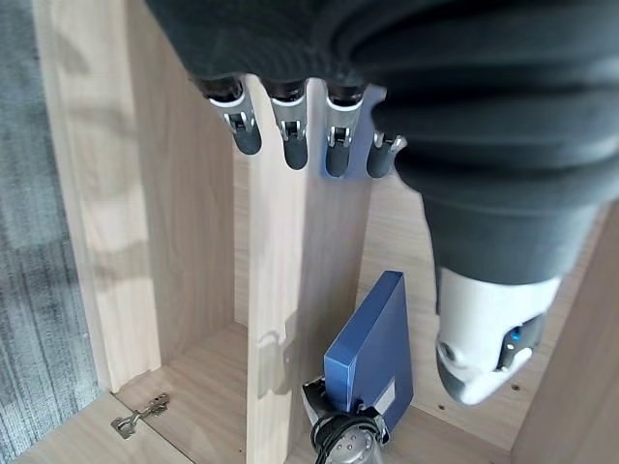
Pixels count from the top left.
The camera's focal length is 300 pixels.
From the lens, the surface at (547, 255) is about 6 centimeters away.
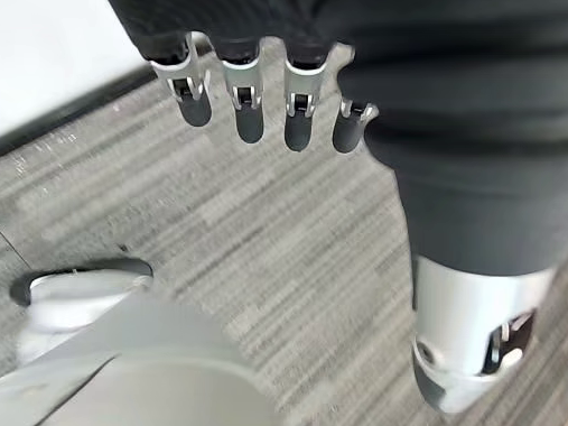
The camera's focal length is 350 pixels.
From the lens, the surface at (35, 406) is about 14 centimeters away.
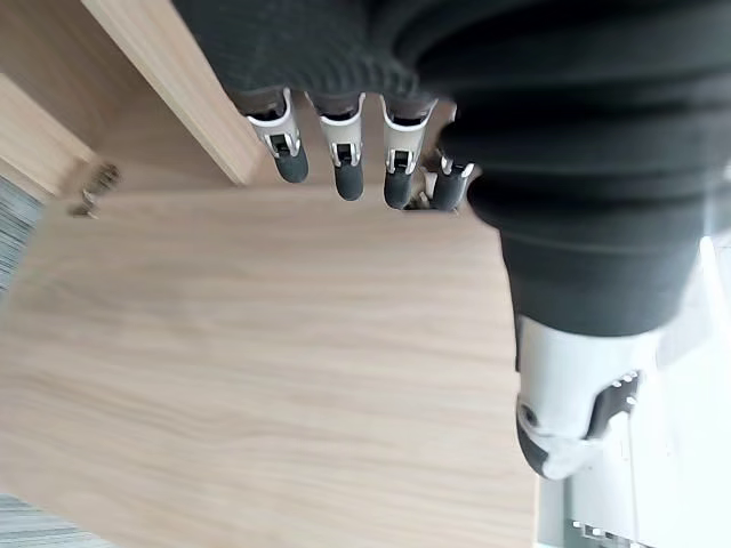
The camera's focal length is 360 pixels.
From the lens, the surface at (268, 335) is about 41 centimeters away.
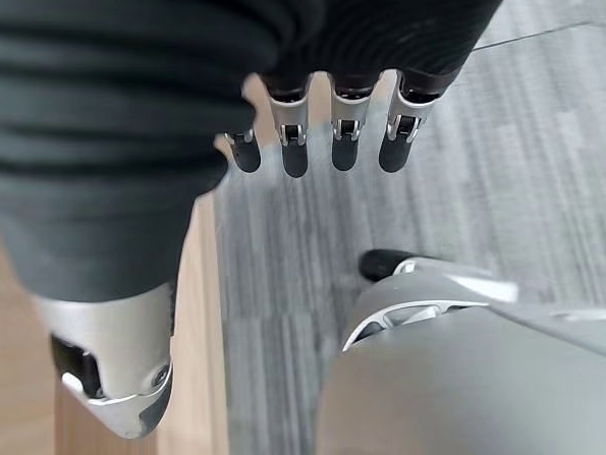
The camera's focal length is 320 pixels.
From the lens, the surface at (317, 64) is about 8 centimeters away.
